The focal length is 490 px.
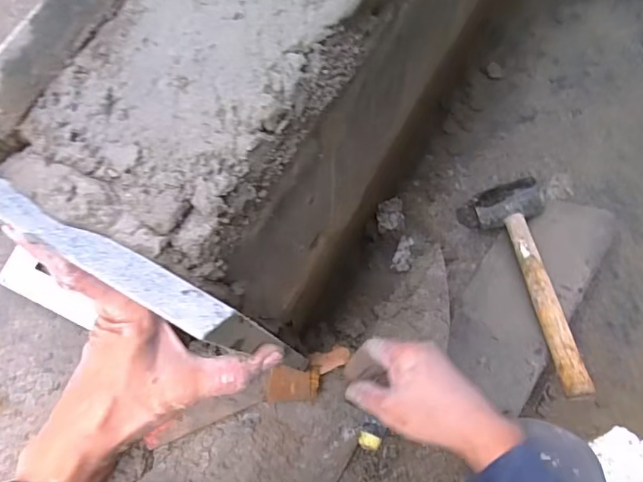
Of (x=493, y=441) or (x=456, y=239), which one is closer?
(x=493, y=441)

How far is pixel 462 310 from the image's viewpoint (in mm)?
734

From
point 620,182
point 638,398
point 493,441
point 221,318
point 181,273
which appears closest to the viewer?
point 221,318

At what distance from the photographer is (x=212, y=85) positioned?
0.263 meters

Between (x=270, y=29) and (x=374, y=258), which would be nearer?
(x=270, y=29)

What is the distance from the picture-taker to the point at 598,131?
83.4 cm

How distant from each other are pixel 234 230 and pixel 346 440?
519mm

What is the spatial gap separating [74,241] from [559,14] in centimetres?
98.8

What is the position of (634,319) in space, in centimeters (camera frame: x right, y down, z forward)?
(48.3, 12.1, 73.9)

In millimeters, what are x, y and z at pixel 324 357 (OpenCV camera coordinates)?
(4, 175, 732)

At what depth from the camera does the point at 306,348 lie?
0.724 meters

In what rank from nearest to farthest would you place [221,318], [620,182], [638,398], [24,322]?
[221,318] → [24,322] → [638,398] → [620,182]

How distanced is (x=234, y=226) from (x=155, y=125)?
2.66 inches

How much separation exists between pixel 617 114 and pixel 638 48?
165 millimetres

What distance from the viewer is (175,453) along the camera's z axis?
2.363 ft

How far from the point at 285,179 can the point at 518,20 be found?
79.9 centimetres

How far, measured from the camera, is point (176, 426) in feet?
2.330

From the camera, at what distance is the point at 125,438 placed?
29.7 centimetres

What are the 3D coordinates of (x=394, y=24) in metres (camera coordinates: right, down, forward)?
(0.051, -0.151, 0.339)

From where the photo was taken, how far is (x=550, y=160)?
0.824 m

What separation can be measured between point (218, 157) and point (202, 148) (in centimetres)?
1.0

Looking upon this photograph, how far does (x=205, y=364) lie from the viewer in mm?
311

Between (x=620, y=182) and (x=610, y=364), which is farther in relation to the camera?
(x=620, y=182)
